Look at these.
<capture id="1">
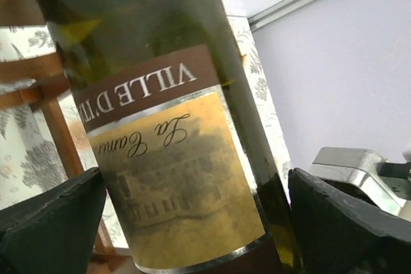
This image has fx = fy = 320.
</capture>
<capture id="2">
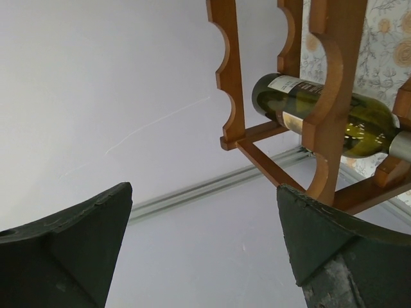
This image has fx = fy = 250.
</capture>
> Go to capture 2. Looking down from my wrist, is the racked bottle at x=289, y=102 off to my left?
no
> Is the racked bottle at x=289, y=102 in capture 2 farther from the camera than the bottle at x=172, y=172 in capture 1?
yes
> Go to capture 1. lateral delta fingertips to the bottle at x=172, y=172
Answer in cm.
0.7 cm left
